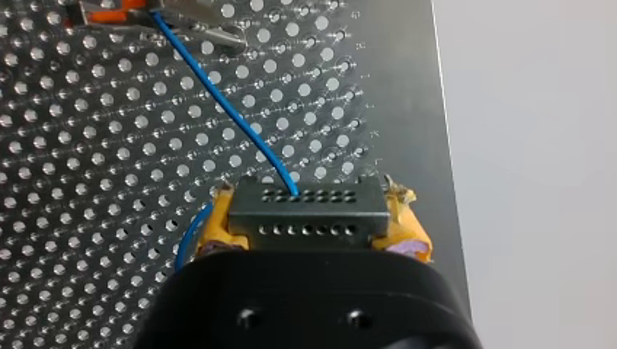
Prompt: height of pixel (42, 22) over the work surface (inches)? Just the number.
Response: 0.0

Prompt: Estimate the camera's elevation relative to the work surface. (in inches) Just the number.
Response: 12.4

